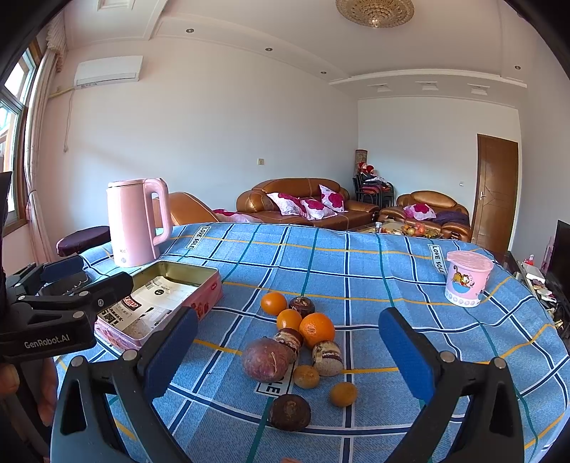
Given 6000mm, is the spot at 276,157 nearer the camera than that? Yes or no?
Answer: yes
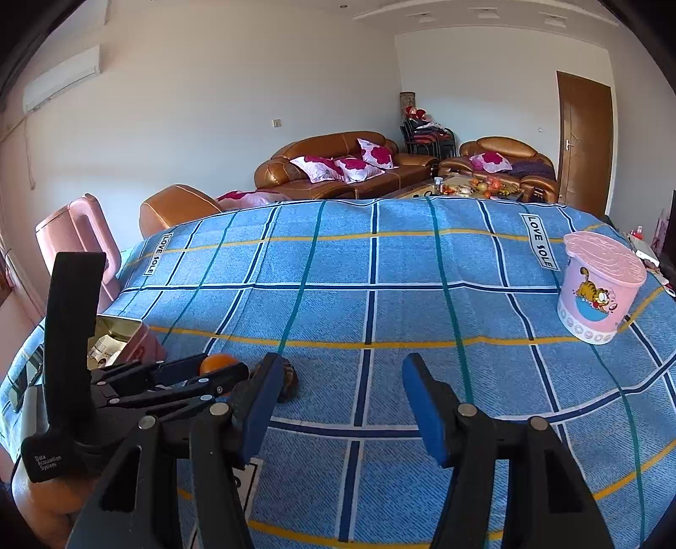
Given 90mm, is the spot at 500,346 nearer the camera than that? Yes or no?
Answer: no
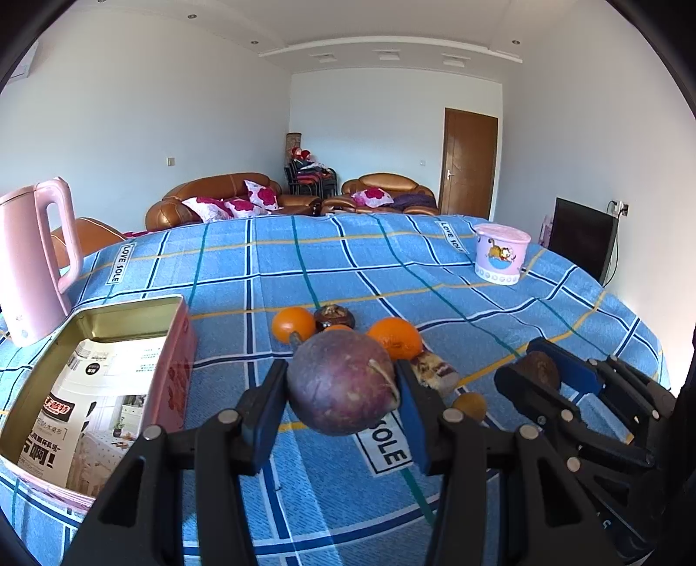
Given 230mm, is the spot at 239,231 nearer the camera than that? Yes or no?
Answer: no
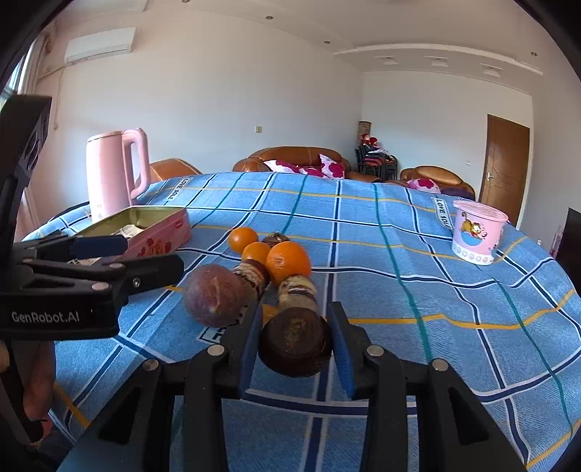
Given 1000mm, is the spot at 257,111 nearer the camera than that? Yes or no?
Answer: no
